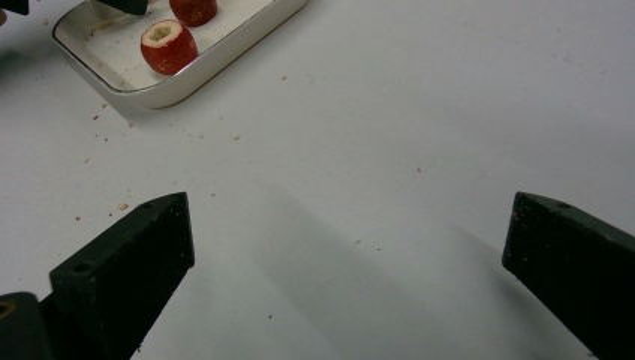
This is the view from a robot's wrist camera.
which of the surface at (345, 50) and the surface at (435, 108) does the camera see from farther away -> The surface at (345, 50)
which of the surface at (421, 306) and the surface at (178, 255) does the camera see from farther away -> The surface at (421, 306)
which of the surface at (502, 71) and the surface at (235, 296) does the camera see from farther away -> The surface at (502, 71)
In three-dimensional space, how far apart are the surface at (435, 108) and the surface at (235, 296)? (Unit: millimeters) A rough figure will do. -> ~114 mm
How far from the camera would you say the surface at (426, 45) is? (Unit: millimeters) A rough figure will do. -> ~169 mm
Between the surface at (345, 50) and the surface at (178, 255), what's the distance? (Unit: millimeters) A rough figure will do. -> ~143 mm
